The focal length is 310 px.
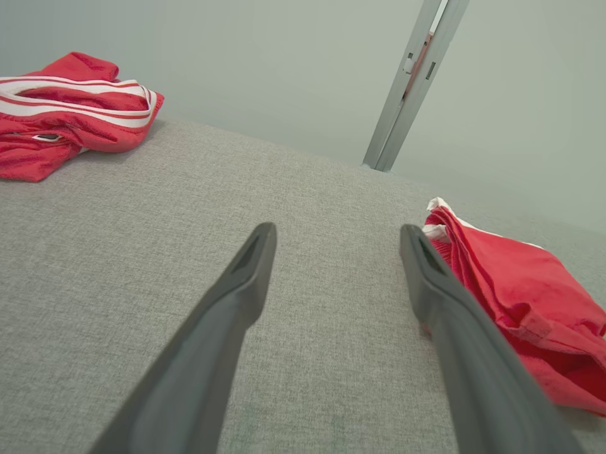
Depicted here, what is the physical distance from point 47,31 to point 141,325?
0.769m

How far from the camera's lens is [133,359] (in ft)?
0.561

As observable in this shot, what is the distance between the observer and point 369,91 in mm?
643

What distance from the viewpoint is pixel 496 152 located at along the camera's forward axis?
0.697 m

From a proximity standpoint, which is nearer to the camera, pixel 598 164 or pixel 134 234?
pixel 134 234

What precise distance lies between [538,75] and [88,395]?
844mm

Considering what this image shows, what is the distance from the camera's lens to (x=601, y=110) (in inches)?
24.17

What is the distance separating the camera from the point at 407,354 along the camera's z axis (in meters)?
0.205

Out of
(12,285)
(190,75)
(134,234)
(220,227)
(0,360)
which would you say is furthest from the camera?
(190,75)

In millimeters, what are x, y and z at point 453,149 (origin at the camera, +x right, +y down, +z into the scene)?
(362, -187, 704)

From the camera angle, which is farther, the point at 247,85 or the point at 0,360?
the point at 247,85

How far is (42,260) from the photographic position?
0.202 meters

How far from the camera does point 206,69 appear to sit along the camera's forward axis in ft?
2.120

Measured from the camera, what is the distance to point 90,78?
315mm

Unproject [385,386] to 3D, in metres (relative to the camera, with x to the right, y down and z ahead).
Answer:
(0.051, 0.098, 0.186)

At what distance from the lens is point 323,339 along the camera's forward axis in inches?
7.91

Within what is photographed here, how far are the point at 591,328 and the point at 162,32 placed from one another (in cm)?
78.8

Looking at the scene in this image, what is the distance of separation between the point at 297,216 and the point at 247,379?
151mm

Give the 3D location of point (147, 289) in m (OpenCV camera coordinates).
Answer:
(-0.098, 0.039, 0.202)

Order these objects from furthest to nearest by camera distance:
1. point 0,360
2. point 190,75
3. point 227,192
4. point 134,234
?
point 190,75 > point 227,192 > point 134,234 > point 0,360

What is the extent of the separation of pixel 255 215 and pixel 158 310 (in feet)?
0.372

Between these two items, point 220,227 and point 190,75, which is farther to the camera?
point 190,75
